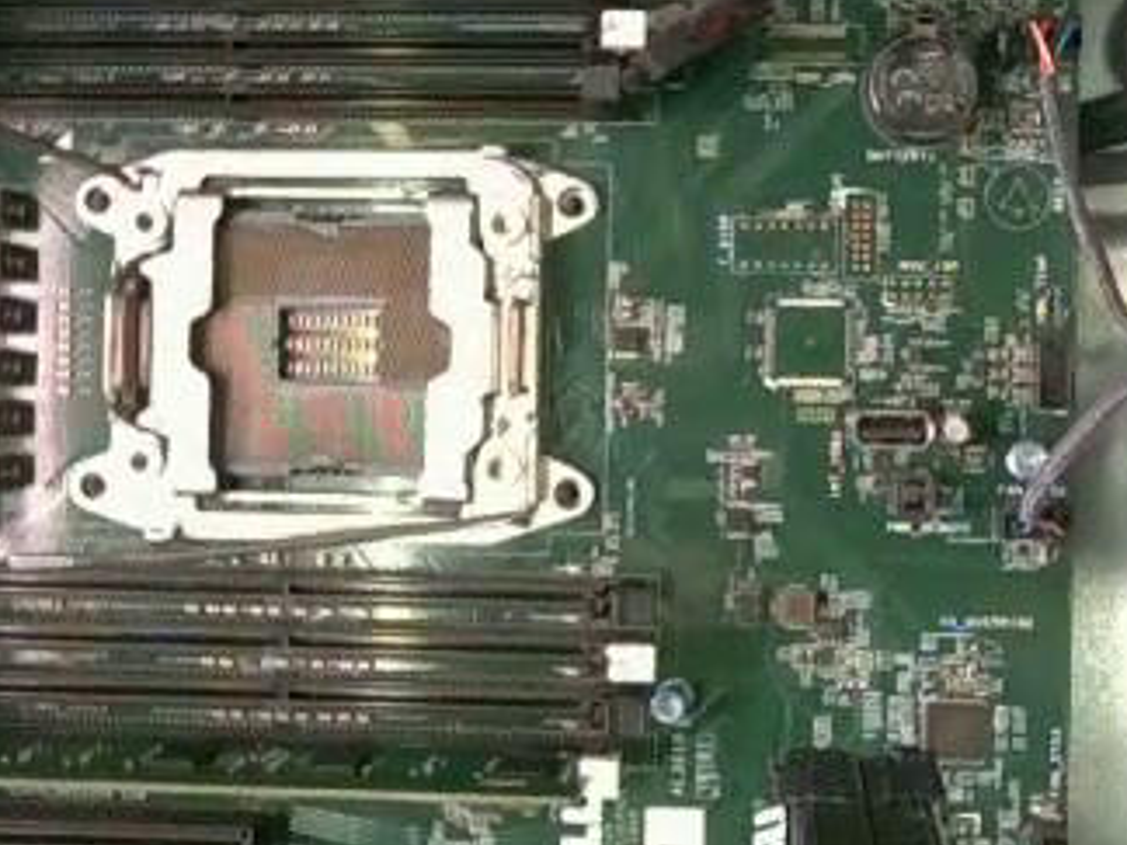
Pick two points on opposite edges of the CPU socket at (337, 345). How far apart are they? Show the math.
Physical size ≈ 8.4 cm
Edges: (109, 345), (540, 345)
Size in the image = 540 − 109 = 431 px
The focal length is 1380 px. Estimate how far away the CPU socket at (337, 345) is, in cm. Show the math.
Distance = focal length × physical size ÷ size in the image = 1380 × 8.4 ÷ 431 = 26.9 cm
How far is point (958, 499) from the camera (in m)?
0.262
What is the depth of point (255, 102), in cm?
26.5
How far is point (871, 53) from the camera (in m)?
0.264
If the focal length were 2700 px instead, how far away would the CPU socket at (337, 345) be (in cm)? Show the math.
Distance = focal length × physical size ÷ size in the image = 2700 × 8.4 ÷ 431 = 52.6 cm
